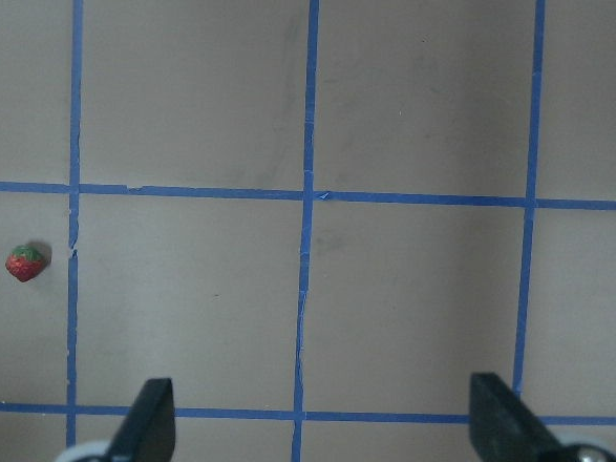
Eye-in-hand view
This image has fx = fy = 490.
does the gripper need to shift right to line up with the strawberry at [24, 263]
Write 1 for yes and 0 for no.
0
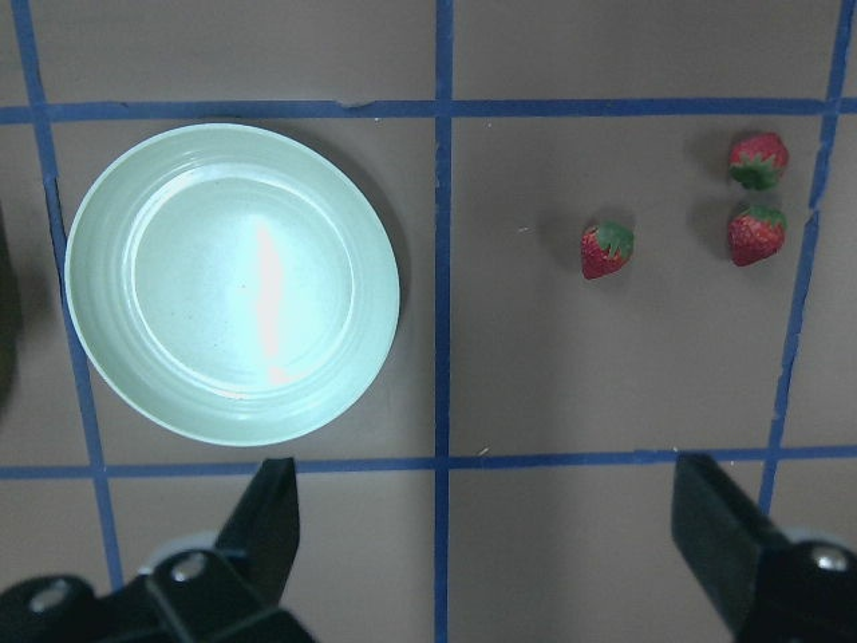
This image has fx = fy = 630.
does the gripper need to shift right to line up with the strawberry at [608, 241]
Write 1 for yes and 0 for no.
1
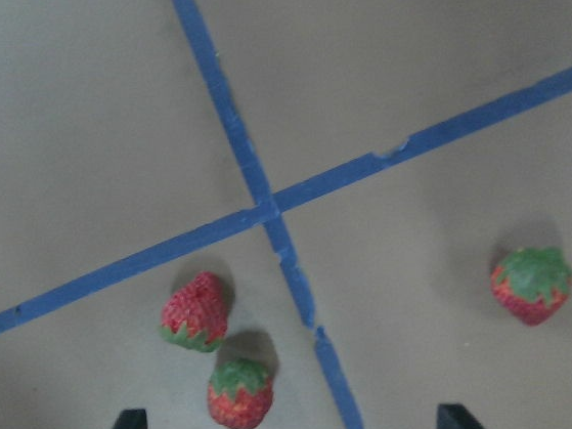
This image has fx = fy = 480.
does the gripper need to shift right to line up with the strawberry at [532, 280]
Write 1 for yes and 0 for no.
1
